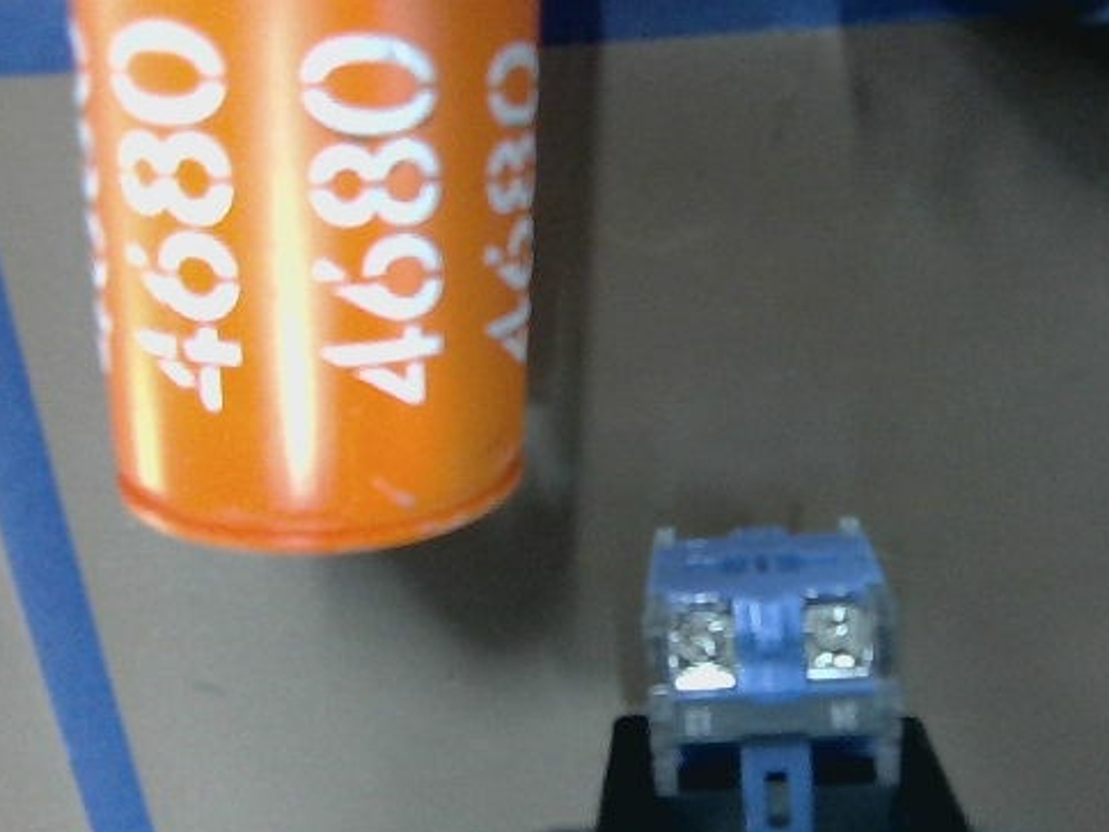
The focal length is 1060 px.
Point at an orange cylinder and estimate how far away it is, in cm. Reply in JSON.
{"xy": [305, 8], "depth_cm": 9.2}
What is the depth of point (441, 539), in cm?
15.6
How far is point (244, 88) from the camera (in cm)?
9.3
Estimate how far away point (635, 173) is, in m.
0.14
